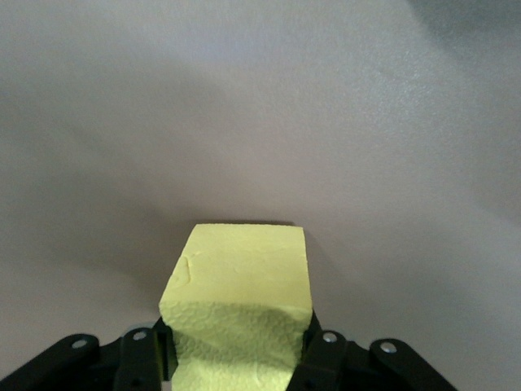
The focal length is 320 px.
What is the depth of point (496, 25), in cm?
14.6
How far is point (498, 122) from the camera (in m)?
0.159
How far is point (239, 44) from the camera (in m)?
0.149
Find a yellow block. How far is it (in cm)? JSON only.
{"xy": [236, 305], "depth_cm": 11.3}
